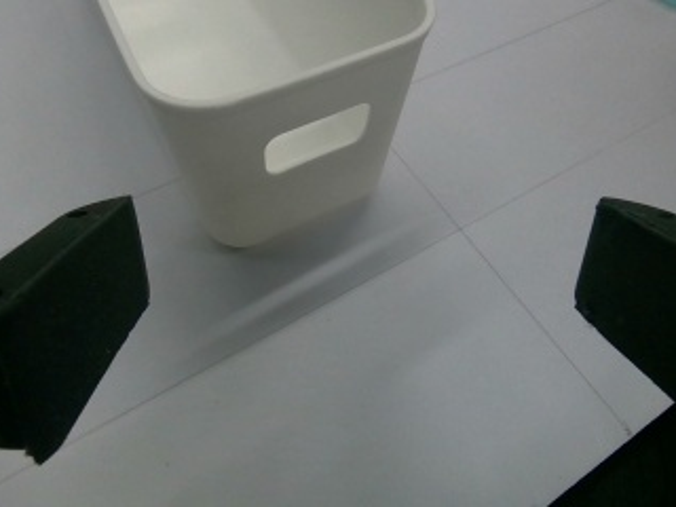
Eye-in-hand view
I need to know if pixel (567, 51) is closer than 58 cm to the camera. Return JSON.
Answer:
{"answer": true}
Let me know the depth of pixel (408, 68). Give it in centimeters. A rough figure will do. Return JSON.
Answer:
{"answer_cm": 15}
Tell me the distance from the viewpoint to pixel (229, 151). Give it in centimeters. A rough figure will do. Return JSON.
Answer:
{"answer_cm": 14}
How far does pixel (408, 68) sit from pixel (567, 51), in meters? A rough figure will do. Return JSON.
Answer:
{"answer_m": 0.19}
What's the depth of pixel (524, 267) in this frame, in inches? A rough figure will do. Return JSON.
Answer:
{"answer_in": 8}
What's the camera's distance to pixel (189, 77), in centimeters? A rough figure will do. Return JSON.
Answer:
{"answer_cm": 26}
